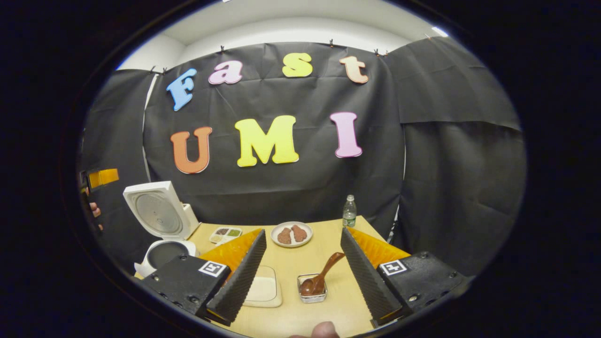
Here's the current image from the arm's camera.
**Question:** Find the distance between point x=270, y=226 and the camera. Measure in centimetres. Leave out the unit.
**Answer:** 74.7

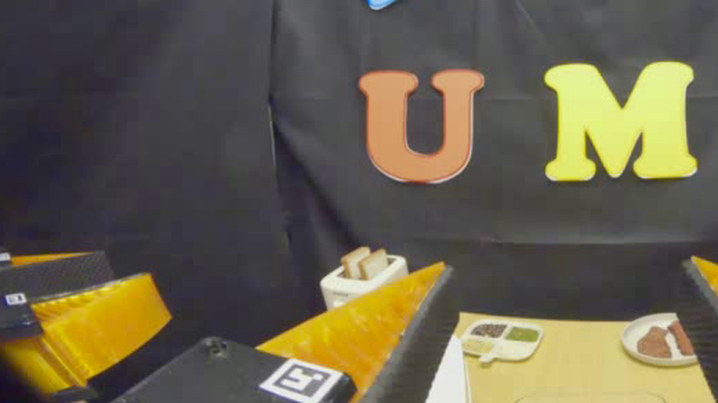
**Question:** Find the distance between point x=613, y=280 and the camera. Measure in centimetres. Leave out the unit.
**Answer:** 88.3

